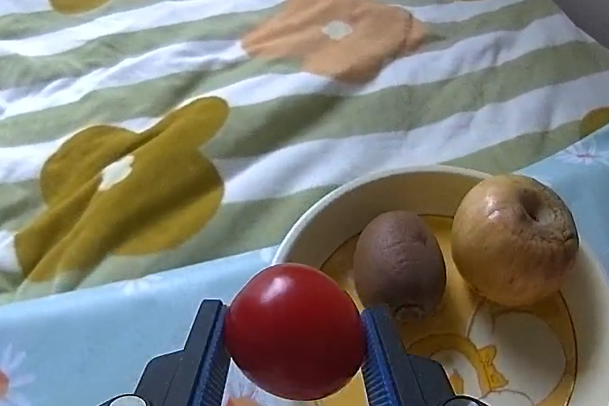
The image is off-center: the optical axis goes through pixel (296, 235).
What translation vector, in millimetres, points from the camera to the kiwi? Axes: x forward, y right, z down.
(246, 51, 38)
quick one: x, y, z of the brownish apple from the camera in millimetres? axes x forward, y right, z down.
(226, 106, 23)
